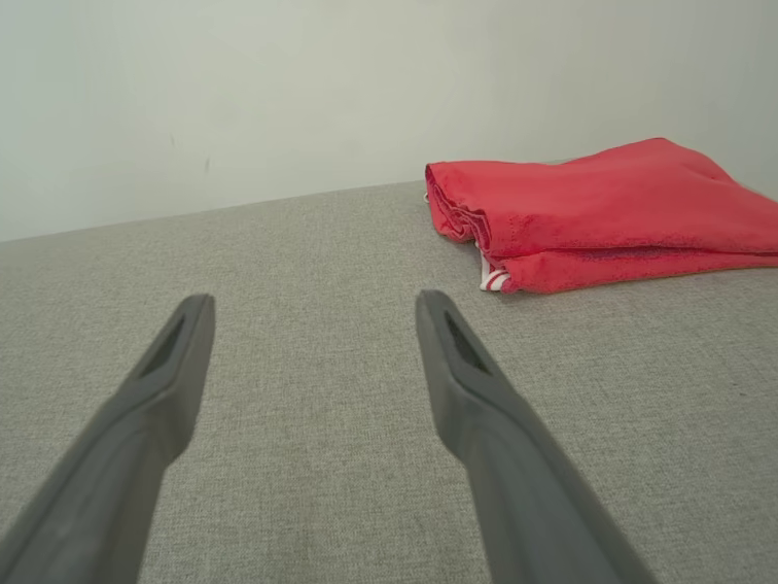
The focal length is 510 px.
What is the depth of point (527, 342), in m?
0.256
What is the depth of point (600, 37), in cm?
55.6
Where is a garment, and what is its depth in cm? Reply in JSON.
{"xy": [636, 212], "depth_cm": 28.8}
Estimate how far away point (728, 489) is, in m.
0.183
